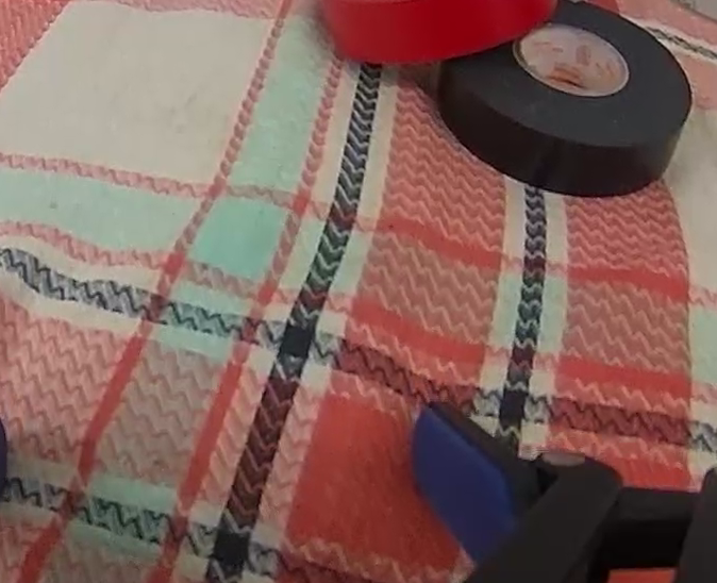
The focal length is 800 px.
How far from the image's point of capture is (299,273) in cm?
18.6

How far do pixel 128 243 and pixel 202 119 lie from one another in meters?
0.050

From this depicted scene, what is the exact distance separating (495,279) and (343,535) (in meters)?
0.075

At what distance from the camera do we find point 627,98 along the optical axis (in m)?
0.214

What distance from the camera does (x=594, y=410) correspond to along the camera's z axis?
17.0cm

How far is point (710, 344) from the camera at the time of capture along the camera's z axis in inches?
7.22

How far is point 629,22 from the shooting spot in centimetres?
24.1

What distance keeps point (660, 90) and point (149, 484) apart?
176mm

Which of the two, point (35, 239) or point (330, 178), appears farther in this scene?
point (330, 178)

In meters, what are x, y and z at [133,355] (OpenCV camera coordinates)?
(-0.049, 0.014, 0.168)

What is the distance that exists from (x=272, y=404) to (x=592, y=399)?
7.0 centimetres

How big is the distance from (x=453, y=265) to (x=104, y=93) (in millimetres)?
117

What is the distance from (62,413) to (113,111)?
101mm

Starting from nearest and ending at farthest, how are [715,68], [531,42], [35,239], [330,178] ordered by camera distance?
[35,239]
[330,178]
[531,42]
[715,68]

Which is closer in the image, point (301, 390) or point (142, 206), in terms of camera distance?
point (301, 390)

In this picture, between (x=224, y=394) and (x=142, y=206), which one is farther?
(x=142, y=206)

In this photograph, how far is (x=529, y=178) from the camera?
0.213 metres

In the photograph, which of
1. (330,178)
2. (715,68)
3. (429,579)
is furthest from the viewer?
(715,68)

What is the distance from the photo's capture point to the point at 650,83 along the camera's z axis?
221 mm

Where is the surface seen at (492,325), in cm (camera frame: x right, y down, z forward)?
(3.1, 0.8, 18.2)

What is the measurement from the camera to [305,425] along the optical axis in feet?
0.530

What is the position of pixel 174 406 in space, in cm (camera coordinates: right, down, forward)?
(-3.8, 2.4, 16.1)

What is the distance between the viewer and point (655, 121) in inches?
8.25
